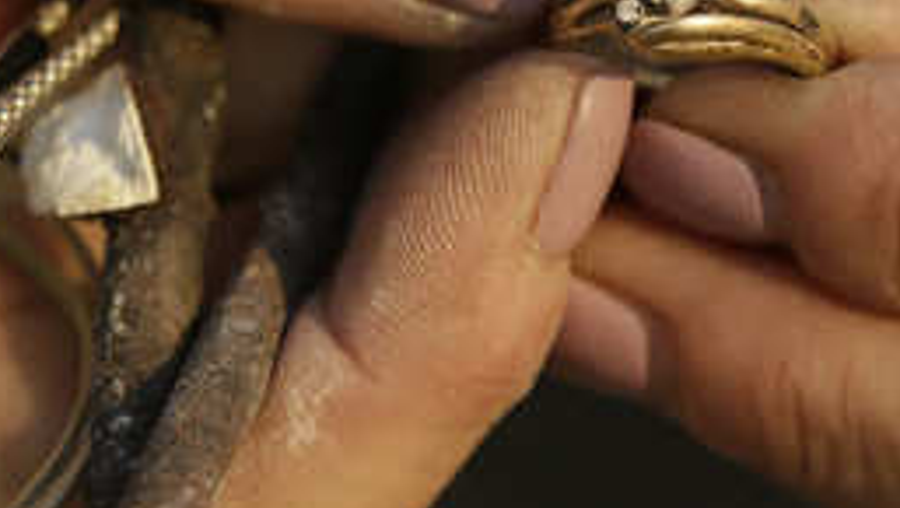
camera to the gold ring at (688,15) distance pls It's roughly 18.9 cm from the lens.
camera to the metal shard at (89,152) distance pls It's roughly 19.7 cm from the lens.
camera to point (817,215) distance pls It's roughly 20.2 cm from the lens.
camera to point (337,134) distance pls It's roughly 21.3 cm from the lens.
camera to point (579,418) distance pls It's roughly 27.4 cm from the lens.
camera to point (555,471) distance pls It's roughly 27.8 cm from the lens.
